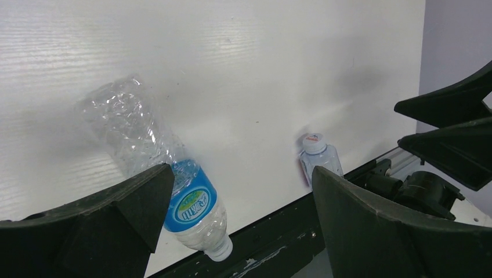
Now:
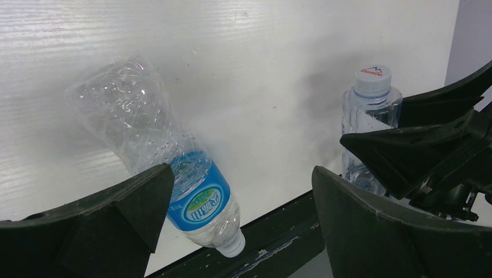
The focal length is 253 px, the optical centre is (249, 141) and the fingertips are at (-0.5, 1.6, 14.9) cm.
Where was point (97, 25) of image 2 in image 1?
[99, 51]
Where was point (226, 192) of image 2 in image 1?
[213, 195]
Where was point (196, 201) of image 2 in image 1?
[186, 201]
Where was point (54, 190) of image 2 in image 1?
[54, 195]
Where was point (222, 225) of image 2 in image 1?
[210, 226]
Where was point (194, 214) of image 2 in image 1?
[184, 214]
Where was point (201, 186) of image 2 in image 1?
[190, 187]
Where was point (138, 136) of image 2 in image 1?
[133, 145]
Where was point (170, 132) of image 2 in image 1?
[162, 142]
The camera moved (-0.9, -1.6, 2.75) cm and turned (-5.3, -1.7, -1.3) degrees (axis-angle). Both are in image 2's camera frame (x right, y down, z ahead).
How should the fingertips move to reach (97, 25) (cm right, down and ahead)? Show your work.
Match in image 1: (99, 51)
Lens distortion: small
Corrected for the turn = (99, 51) rotated by (5.3, 1.7, 1.3) degrees = (106, 22)
Shift in x = 106 − 97 = 9 px, too small to triangulate
Estimated depth ≈ 19.0 cm
Right of the camera ≈ -11.6 cm
Down from the camera ≈ -8.9 cm
From the fingertips = (right, down, depth) − fingertips = (-11.6, -8.9, 19.0) − (-0.5, 1.6, 14.9) = (-11.1, -10.5, 4.1) cm
Between the fingers? no
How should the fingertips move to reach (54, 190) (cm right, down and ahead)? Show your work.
Match in image 1: (54, 195)
Lens distortion: small
Corrected for the turn = (54, 195) rotated by (5.3, 1.7, 1.3) degrees = (67, 166)
Shift in y = 166 − 190 = -24 px
Pixels from centre = 166 − 141 = 25 px
Depth = (focal length × move down − pixels from centre × move ahead) ÷ shift = (253 × (-1.6) − 25 × 2.75) ÷ (-24) = (-404.8 − 68.75) ÷ (-24) = -473.55 ÷ (-24) = 19.7 cm
Right of the camera ≈ -15.4 cm
Down from the camera ≈ 3.8 cm
From the fingertips = (right, down, depth) − fingertips = (-15.4, 3.8, 19.7) − (-0.5, 1.6, 14.9) = (-14.9, 2.2, 4.8) cm
Between the fingers? no
